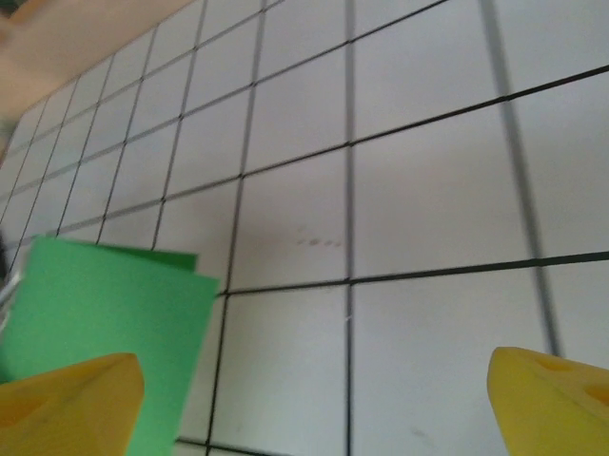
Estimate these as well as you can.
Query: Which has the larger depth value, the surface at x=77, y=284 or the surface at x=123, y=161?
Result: surface at x=123, y=161
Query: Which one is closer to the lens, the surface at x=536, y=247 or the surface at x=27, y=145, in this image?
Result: surface at x=536, y=247
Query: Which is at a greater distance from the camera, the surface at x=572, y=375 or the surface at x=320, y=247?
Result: surface at x=320, y=247
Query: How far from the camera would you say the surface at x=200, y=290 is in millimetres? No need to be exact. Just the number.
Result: 195
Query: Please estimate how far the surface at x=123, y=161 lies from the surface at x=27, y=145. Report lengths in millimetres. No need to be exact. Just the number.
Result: 348
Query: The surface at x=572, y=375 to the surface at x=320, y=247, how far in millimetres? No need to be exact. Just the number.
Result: 183
